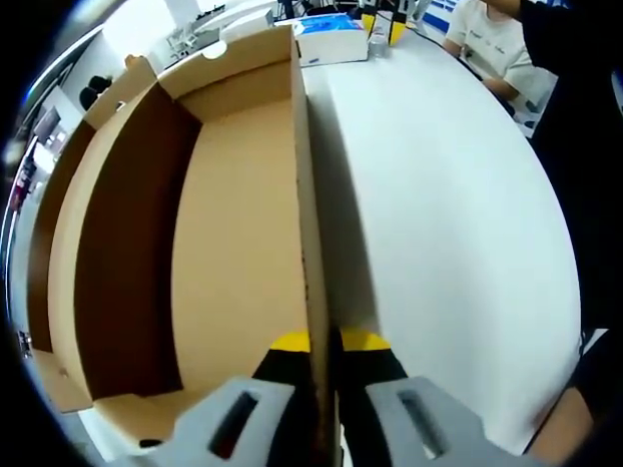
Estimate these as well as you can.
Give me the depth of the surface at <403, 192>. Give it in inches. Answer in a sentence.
Seen from the camera, the surface at <403, 192> lies at a depth of 5.7 inches.

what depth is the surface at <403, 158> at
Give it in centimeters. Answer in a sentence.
The depth of the surface at <403, 158> is 15.5 centimeters.

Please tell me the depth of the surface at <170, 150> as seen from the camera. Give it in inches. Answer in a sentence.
In camera coordinates, the surface at <170, 150> has a depth of 7.0 inches.

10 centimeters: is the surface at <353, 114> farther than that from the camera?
yes

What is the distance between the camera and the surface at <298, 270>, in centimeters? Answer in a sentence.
From where the picture was taken, the surface at <298, 270> is about 13.1 centimeters away.

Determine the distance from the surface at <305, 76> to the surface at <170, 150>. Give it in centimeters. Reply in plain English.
Straight-line distance, the surface at <305, 76> to the surface at <170, 150>: 18.7 centimeters.

